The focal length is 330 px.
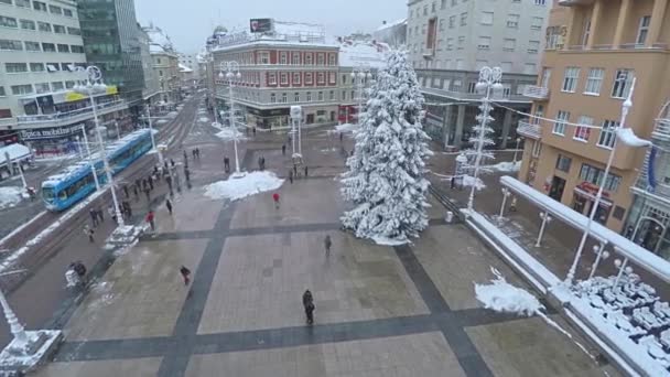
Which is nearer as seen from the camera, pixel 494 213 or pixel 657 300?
pixel 657 300

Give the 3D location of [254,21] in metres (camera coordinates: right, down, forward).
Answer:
(-11.08, -22.85, 45.47)

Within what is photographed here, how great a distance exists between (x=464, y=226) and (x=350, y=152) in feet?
61.8

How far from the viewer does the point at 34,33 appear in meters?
37.8

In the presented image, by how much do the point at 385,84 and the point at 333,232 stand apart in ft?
28.1

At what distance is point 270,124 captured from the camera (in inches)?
1858

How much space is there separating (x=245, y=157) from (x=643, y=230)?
105 feet

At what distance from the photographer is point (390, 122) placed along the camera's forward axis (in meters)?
17.0

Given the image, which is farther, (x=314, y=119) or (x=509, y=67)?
(x=314, y=119)

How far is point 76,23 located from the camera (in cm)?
4644

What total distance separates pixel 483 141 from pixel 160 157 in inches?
1063

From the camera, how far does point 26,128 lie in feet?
111

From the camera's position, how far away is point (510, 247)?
54.4ft

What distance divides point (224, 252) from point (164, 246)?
3.46 m

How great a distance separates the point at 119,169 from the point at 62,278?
17717 mm

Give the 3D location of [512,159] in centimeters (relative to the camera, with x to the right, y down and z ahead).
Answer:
(1871, -307, 3494)

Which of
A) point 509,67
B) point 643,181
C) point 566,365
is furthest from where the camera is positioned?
point 509,67

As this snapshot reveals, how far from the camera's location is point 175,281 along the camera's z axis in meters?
14.8

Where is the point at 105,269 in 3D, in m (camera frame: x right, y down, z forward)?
(-10.95, 3.86, 15.84)

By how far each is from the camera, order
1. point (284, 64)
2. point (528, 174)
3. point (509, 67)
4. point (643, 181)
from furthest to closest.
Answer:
1. point (284, 64)
2. point (509, 67)
3. point (528, 174)
4. point (643, 181)

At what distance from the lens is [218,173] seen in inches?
1183

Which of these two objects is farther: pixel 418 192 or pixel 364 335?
pixel 418 192

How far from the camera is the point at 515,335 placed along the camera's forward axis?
11.9 metres
